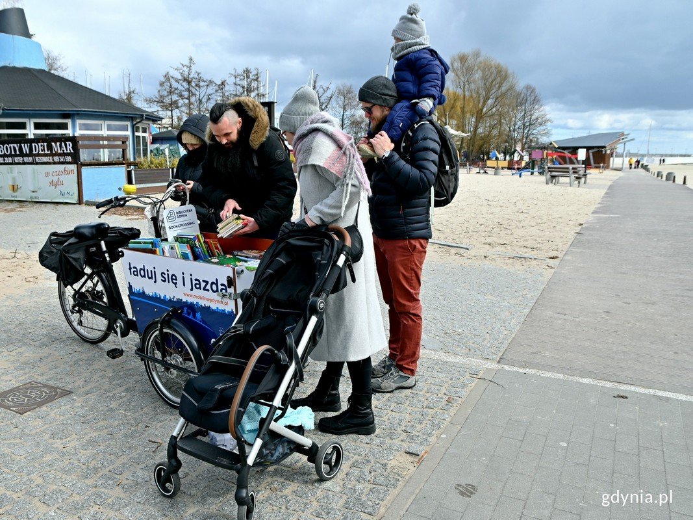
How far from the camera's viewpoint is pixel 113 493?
2.88m

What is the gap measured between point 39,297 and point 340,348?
4.80 meters

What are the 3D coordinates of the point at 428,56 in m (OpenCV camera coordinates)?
(0.57, -1.41, 3.92)

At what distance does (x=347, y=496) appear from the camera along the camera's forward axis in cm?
286

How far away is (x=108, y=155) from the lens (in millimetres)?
18781

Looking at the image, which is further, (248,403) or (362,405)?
(362,405)

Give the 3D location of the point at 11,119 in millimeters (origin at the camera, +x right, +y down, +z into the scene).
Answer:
(-13195, -5511, 22250)

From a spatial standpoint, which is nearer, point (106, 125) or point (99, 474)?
point (99, 474)

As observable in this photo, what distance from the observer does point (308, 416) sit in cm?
308

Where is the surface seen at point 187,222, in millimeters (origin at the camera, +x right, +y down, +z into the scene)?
(-1152, -270, 4090)

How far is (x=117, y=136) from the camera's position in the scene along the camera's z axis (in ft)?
82.5

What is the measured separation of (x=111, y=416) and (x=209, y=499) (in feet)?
4.08

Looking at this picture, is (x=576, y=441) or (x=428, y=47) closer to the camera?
(x=576, y=441)

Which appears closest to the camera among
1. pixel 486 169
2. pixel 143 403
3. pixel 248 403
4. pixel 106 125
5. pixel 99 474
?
pixel 248 403

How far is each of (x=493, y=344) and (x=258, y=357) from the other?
3.04 m

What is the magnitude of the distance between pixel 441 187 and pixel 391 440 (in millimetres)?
1794

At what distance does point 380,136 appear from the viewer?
11.8 feet

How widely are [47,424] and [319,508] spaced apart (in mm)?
1982

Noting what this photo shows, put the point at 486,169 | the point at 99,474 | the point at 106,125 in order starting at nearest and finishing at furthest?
the point at 99,474, the point at 106,125, the point at 486,169

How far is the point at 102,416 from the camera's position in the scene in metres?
3.73

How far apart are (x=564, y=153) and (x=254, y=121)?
48.4m

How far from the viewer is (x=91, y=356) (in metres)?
4.78

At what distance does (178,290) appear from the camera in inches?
147
